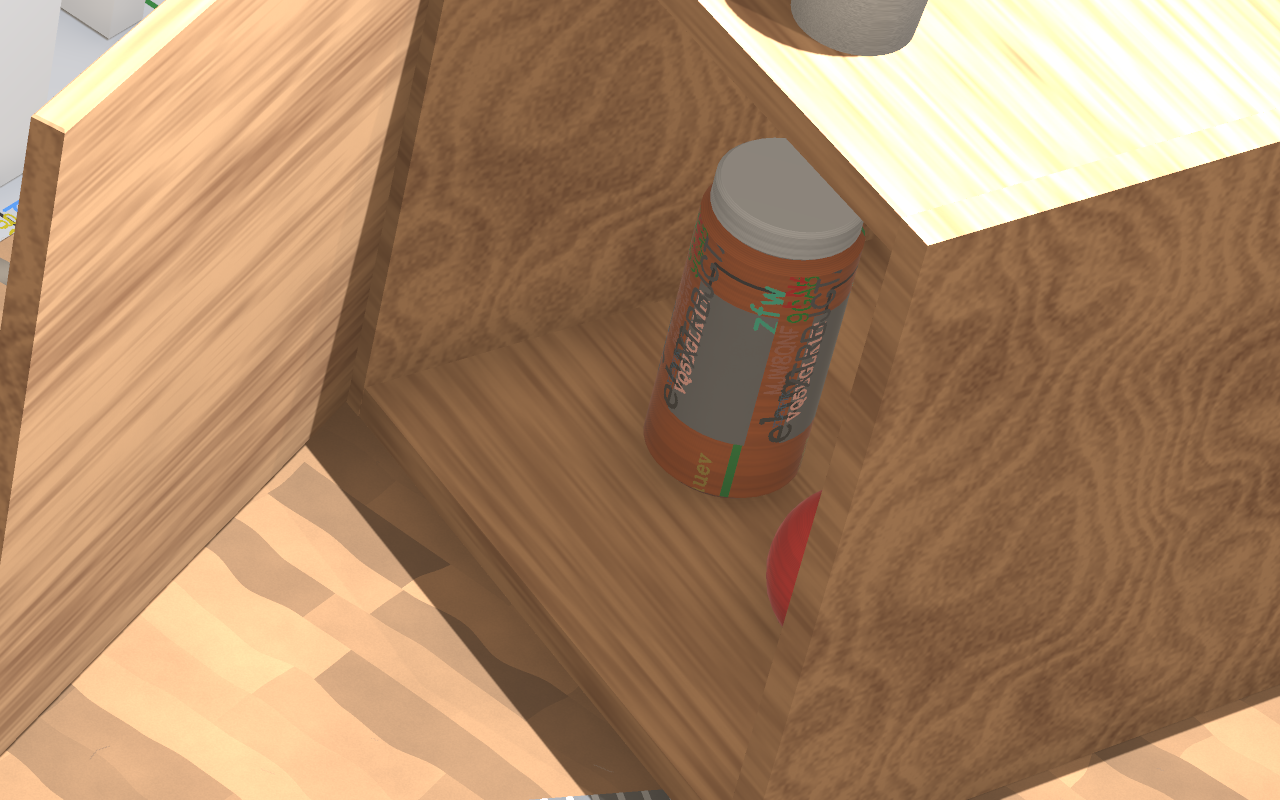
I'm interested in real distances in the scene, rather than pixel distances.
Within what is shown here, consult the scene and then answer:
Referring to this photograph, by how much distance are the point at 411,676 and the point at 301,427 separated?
13.4cm

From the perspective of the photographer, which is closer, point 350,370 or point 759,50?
point 759,50

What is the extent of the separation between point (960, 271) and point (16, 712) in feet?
1.402

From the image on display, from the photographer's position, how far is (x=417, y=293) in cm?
217.5

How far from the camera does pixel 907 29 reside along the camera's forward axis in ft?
6.244

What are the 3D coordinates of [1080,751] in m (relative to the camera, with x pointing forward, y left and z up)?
(2.132, -0.182, -0.145)

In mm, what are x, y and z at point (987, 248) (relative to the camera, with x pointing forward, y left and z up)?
(1849, -125, 54)

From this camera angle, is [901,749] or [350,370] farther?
[350,370]

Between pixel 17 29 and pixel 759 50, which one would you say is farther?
pixel 17 29

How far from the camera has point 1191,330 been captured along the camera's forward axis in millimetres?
1964

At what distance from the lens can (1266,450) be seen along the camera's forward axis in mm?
2056

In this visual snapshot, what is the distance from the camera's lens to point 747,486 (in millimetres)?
2177

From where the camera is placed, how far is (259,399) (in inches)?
82.81

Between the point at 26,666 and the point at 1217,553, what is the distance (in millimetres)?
482

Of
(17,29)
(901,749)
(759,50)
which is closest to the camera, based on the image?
(759,50)

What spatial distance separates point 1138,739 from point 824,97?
396 mm

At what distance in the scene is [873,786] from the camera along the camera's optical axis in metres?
2.054

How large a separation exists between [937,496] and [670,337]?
0.821ft

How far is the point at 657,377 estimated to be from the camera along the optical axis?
85.86 inches

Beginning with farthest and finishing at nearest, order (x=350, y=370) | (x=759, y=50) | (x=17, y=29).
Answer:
(x=17, y=29), (x=350, y=370), (x=759, y=50)

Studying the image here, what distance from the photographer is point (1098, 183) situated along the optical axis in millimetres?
1872

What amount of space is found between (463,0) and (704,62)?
15.3 centimetres

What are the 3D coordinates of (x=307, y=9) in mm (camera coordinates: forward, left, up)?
(1946, 125, 147)
